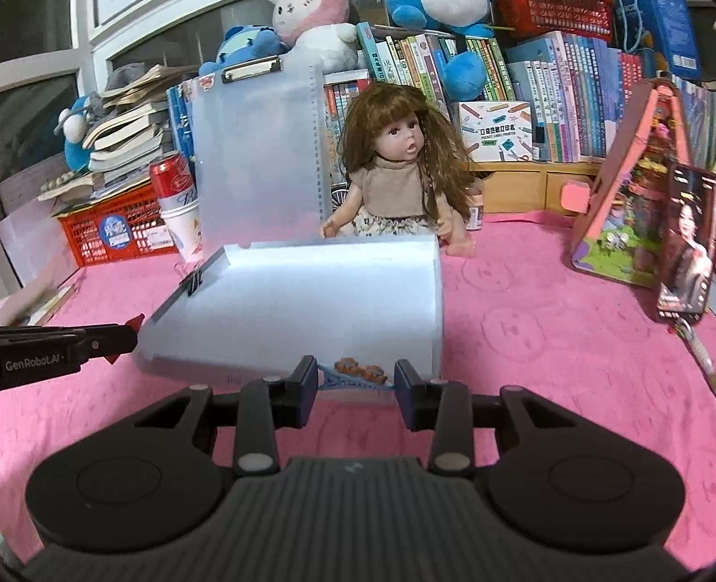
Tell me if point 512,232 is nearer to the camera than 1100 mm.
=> yes
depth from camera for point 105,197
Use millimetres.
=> Depth: 496 mm.
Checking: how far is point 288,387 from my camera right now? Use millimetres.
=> Estimated at 99 mm.
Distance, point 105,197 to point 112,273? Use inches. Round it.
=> Best guess: 6 in.
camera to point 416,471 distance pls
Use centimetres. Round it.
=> Roughly 5 cm from the viewpoint.
